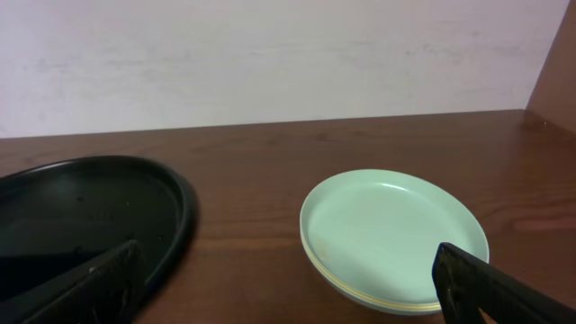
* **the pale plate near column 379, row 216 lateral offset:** right 10.9 centimeters
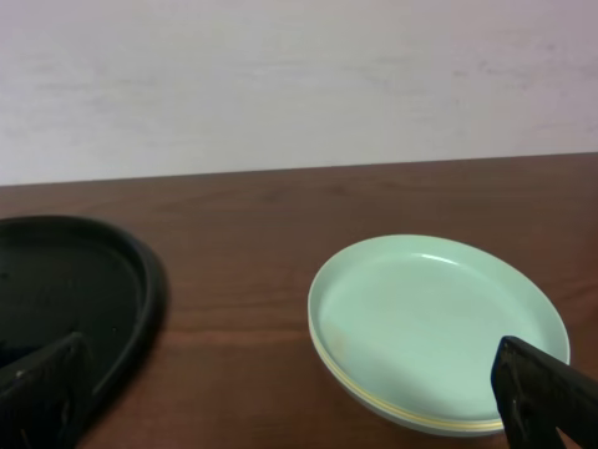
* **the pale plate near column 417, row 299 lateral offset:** right 10.9 centimeters
